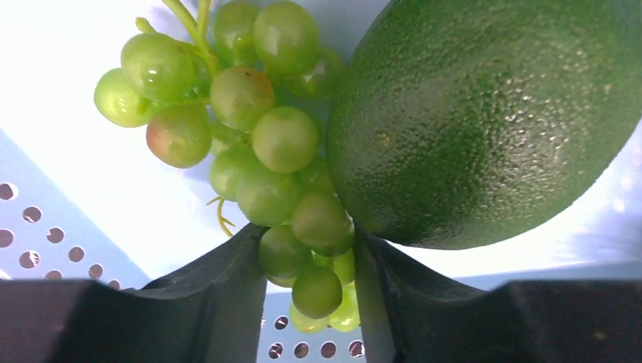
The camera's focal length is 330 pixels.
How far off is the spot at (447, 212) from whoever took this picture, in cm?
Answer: approx. 7.5 cm
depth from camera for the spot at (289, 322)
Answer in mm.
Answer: approx. 179 mm
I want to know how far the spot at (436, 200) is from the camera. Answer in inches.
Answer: approx. 2.9 in
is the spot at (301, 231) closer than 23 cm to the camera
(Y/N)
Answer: Y
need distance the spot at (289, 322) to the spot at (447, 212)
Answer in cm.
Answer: approx. 13.2 cm
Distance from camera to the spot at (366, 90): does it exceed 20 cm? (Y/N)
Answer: N
